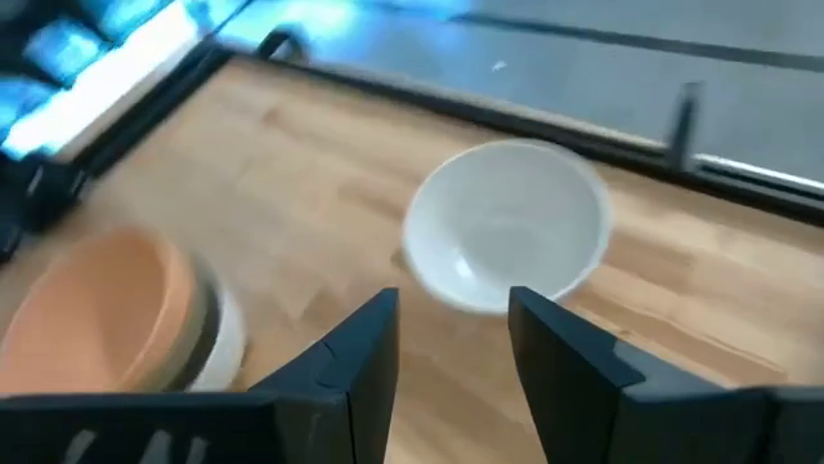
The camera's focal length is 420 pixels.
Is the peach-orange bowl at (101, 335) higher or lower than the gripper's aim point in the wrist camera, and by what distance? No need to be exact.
down 13 cm
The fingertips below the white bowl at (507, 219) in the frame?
yes
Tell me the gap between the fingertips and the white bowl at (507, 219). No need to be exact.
29 cm
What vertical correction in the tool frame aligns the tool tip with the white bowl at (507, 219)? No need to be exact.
down 7 cm
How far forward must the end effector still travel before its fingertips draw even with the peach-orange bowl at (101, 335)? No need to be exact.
17 cm
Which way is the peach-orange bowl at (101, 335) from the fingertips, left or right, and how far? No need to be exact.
left 25 cm
